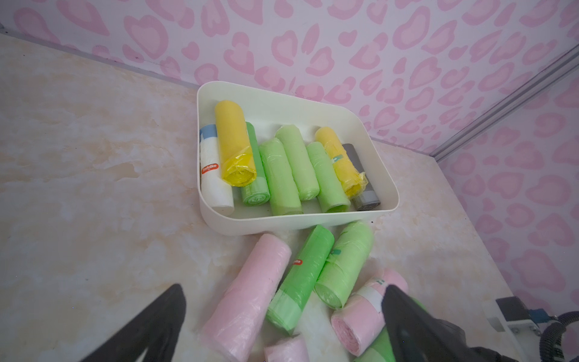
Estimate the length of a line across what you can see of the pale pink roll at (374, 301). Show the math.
Physical span ≈ 13.3 cm
Edge pixels: (340, 341), (399, 274)
Span in pixels = √((399 − 340)² + (341 − 274)²) = 89 px
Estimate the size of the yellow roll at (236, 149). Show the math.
Physical span ≈ 13.3 cm
Edge pixels: (231, 101), (240, 186)
Span in pixels = √((240 − 231)² + (186 − 101)²) = 85 px
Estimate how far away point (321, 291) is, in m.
0.293
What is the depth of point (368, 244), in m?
0.335
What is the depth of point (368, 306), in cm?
27.9
